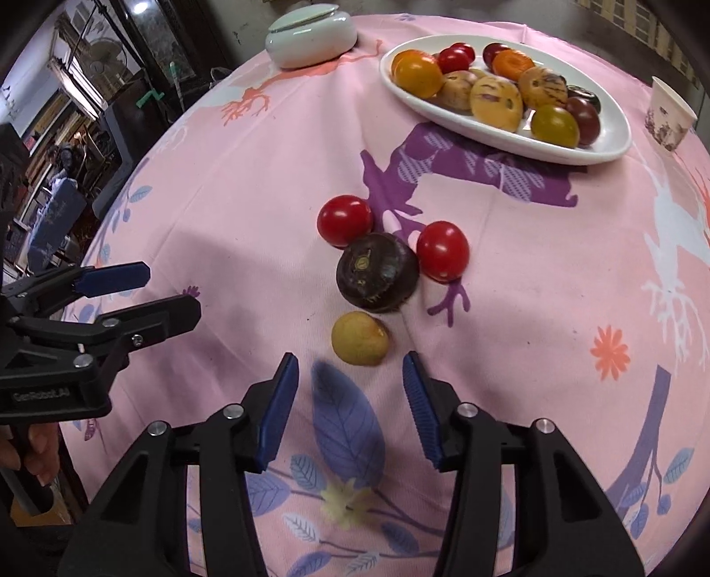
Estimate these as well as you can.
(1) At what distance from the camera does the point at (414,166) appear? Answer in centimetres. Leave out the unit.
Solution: 17.5
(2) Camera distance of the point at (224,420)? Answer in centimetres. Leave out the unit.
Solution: 6.9
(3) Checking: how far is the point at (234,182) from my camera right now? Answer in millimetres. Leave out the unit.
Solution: 215
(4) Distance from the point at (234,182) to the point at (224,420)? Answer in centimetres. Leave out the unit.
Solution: 21.0
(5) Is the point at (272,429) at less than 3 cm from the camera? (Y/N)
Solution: N
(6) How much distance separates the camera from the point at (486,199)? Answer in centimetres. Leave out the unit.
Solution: 15.2
